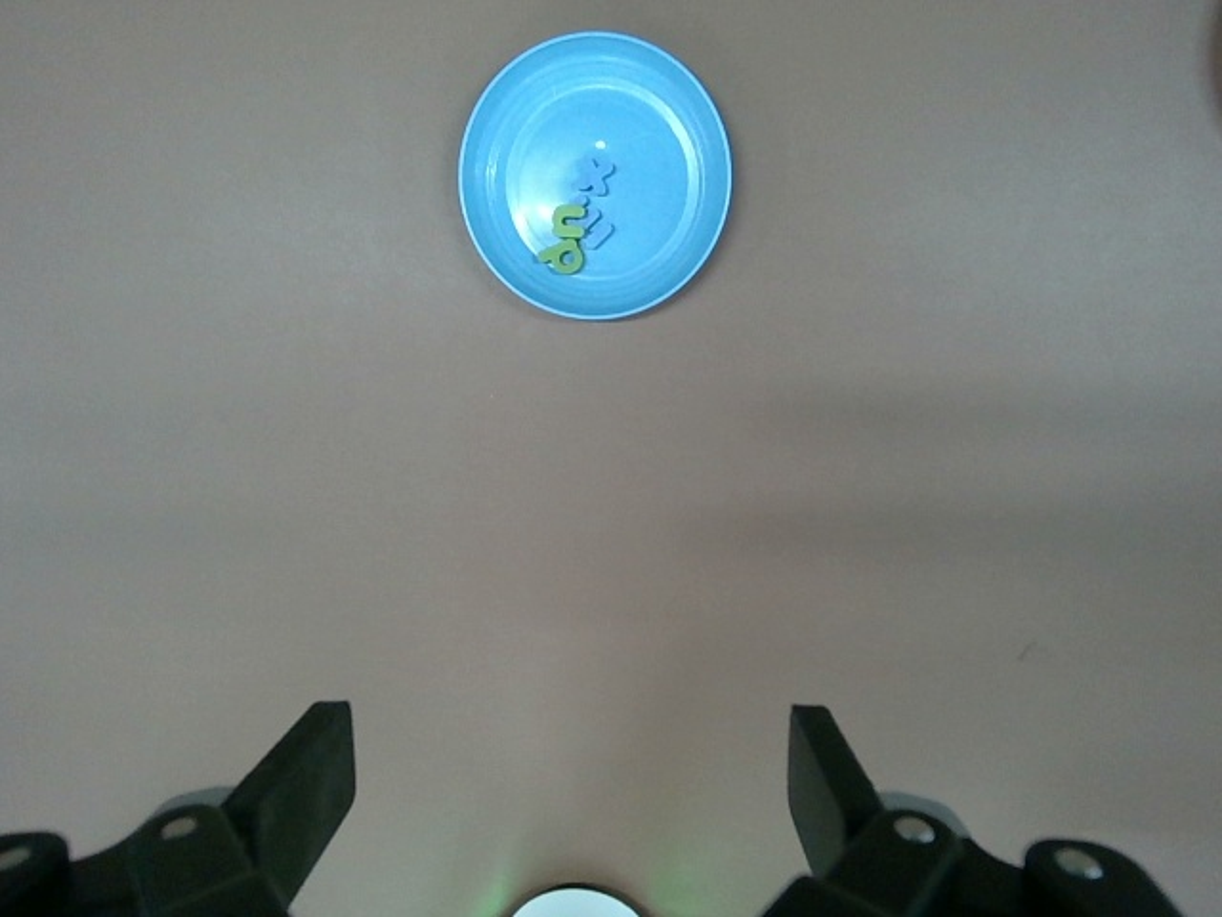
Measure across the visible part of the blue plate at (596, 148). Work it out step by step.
Physical span ~ 19.8 cm
Edges: (459, 175), (730, 175)
Apparent span = 730 - 459 = 271 px
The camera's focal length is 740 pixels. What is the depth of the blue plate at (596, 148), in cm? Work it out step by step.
Depth = focal length * physical span / apparent span = 740 * 19.8 / 271 = 54.1 cm
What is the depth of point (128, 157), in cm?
56.7
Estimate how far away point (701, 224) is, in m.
0.55
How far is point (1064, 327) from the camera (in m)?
0.57
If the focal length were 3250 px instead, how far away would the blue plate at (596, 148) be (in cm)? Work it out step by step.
Depth = focal length * physical span / apparent span = 3250 * 19.8 / 271 = 237.5 cm
